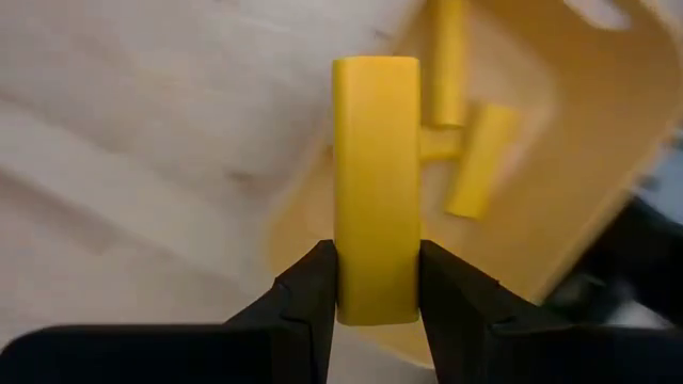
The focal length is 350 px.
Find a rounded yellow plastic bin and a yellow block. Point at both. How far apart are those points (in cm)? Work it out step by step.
Rounded yellow plastic bin: at (587, 78), depth ≈ 19.7 cm
Yellow block: at (376, 84), depth ≈ 9.7 cm
Gap across the image ≈ 13.7 cm
Depth gap = 19.7 - 9.7 = 10.0 cm
Straight-line distance = sqrt(gap across the image^2 + depth gap^2) = sqrt(13.7^2 + 10.0^2) = 17.0 cm
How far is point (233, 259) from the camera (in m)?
0.250
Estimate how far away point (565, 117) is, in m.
0.223
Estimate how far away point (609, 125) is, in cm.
19.3
